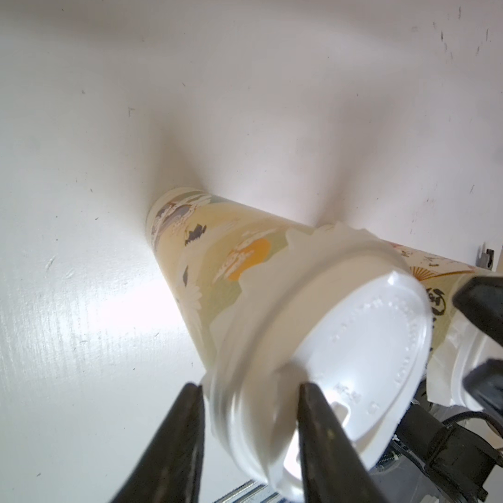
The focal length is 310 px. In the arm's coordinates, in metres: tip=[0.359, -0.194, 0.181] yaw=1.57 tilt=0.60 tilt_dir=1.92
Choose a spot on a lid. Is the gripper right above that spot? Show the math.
Lid: at (337, 327)
Where the gripper would land: (251, 400)
Error right in the picture ≈ 0.026 m
Error up in the picture ≈ 0.019 m
Picture right, in the arm's axes = (cos(yaw), sin(yaw)) = (cos(1.57), sin(1.57)) = (0.001, 1.000)
Picture up, in the arm's axes = (-sin(yaw), cos(yaw)) = (-1.000, 0.001)
Move = error right × picture right + error up × picture up = 0.026 × (0.001, 1.000) + 0.019 × (-1.000, 0.001) = (-0.019, 0.026) m
Target = tip + move = (0.359, -0.194) + (-0.019, 0.026) = (0.340, -0.168) m
Length of the move = √((-0.019)² + 0.026²) = 0.032 m
Lined up (within 0.02 m)? 0.032 ≥ 0.02, so no
